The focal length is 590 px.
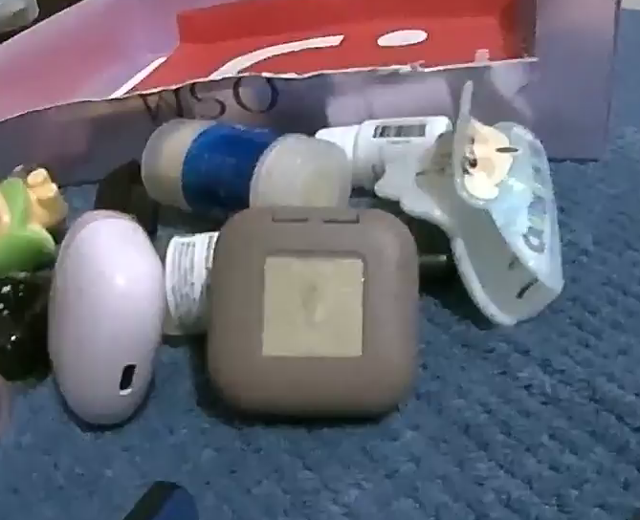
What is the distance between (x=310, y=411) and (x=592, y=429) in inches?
2.58

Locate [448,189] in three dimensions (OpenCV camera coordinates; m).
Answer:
(0.034, -0.019, 0.157)

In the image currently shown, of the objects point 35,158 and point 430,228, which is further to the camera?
point 35,158

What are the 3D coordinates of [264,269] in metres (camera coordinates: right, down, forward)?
(-0.013, 0.002, 0.136)

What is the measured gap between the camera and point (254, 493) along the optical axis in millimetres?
124

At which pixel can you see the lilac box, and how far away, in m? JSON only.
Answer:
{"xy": [577, 61], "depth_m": 0.191}

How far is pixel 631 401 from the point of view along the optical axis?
0.123 metres

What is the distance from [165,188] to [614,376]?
16.3cm

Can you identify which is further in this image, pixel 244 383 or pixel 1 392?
pixel 1 392

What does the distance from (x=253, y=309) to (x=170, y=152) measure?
0.099 metres

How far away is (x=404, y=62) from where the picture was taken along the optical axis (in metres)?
0.334

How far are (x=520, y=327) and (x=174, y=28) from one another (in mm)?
397

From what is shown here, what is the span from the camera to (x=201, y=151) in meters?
0.200

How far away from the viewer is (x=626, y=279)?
0.517 feet

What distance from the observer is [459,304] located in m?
0.160

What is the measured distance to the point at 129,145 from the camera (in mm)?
250

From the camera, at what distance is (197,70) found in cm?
38.5

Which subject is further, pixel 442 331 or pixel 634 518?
pixel 442 331
